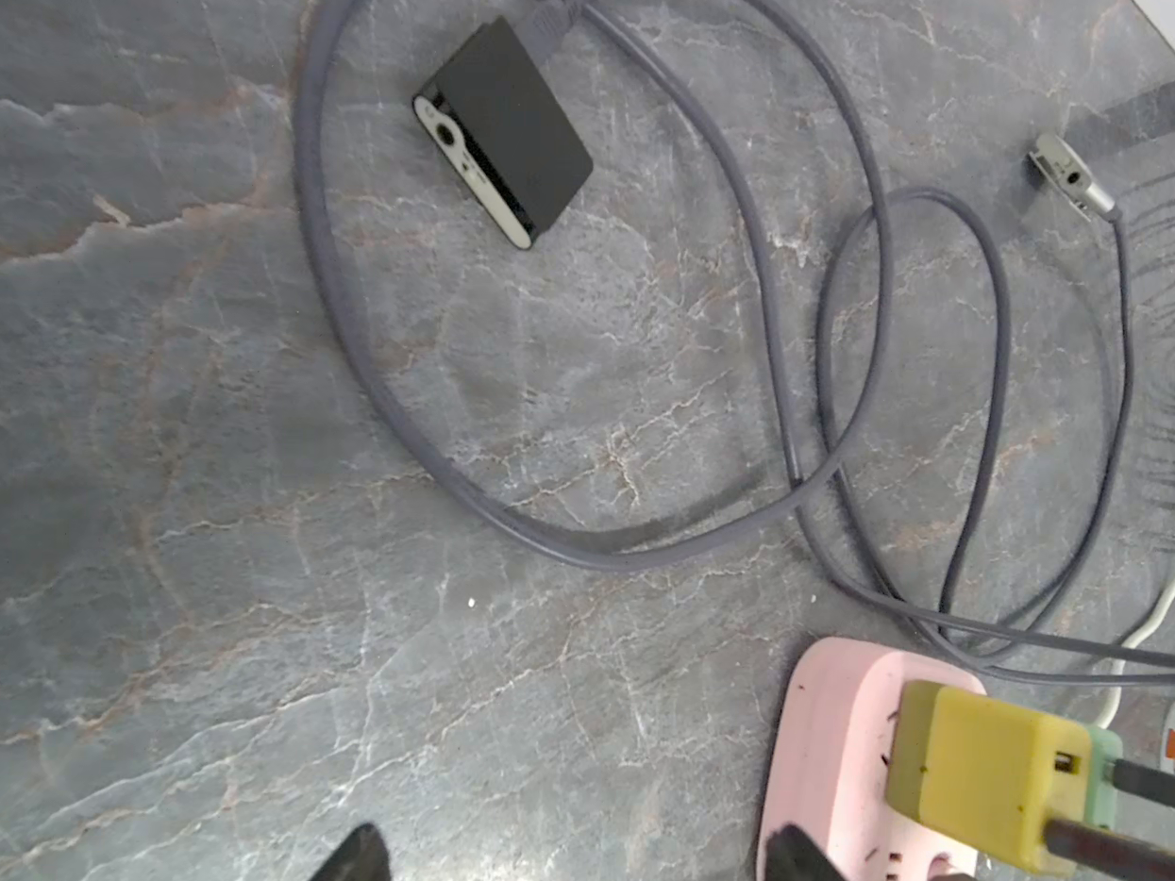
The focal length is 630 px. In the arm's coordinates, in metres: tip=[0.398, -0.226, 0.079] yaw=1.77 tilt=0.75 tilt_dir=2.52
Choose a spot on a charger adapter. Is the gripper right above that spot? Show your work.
Charger adapter: at (488, 109)
Going straight down, the gripper lands at: (415, 713)
Offset right in the image ≈ 0.012 m
Offset up in the image ≈ 0.134 m
Image right, in the arm's axes = (cos(yaw), sin(yaw)) = (cos(1.77), sin(1.77)) = (-0.198, 0.980)
Image up, in the arm's axes = (-sin(yaw), cos(yaw)) = (-0.980, -0.198)
Move = offset right · image right + offset up · image up = 0.012 · (-0.198, 0.980) + 0.134 · (-0.980, -0.198) = (-0.134, -0.015) m
Target = tip + move = (0.398, -0.226) + (-0.134, -0.015) = (0.264, -0.241) m
Length of the move = √((-0.134)² + (-0.015)²) = 0.135 m
Lined up (within 0.02 m)? 0.135 ≥ 0.02, so no
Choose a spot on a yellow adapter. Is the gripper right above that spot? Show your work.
Yellow adapter: at (985, 761)
Going straight down, the gripper lands at: (415, 713)
Offset right in the image ≈ 0.154 m
Offset up in the image ≈ -0.026 m
Image right, in the arm's axes = (cos(yaw), sin(yaw)) = (cos(1.77), sin(1.77)) = (-0.198, 0.980)
Image up, in the arm's axes = (-sin(yaw), cos(yaw)) = (-0.980, -0.198)
Move = offset right · image right + offset up · image up = 0.154 · (-0.198, 0.980) + (-0.026) · (-0.980, -0.198) = (-0.005, 0.156) m
Target = tip + move = (0.398, -0.226) + (-0.005, 0.156) = (0.393, -0.070) m
Length of the move = √((-0.005)² + 0.156²) = 0.156 m
Lined up (within 0.02 m)? 0.156 ≥ 0.02, so no
